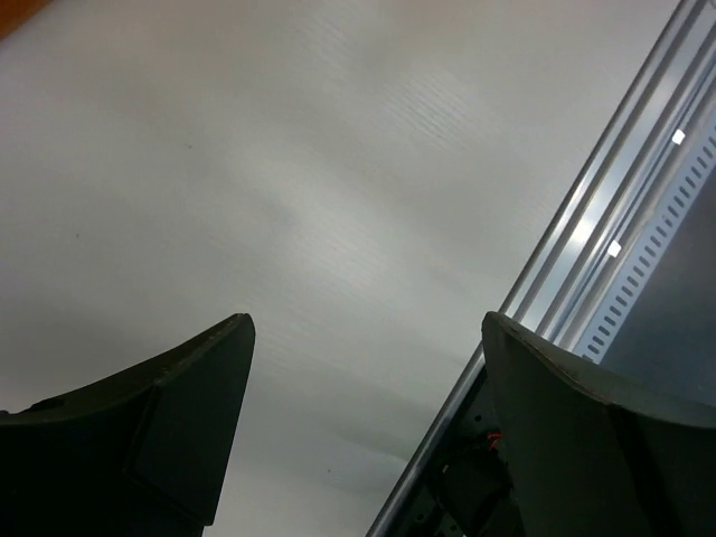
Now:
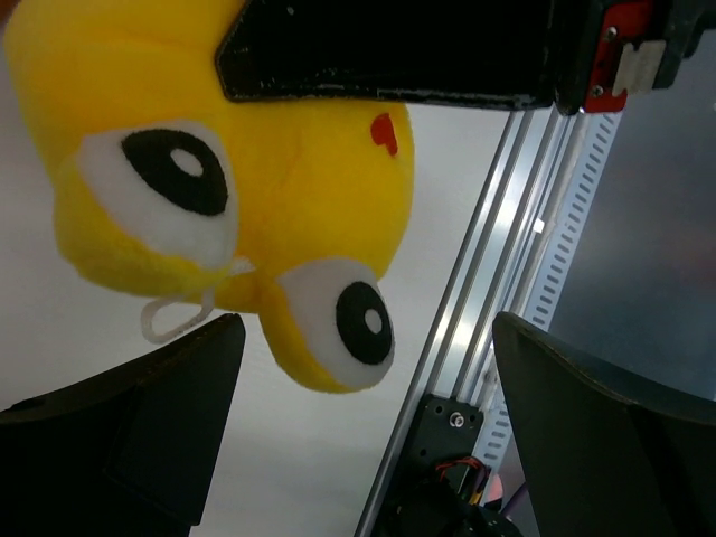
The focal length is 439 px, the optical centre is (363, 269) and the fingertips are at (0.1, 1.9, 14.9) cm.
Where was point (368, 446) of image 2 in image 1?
[424, 402]
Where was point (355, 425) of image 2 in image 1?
[416, 377]
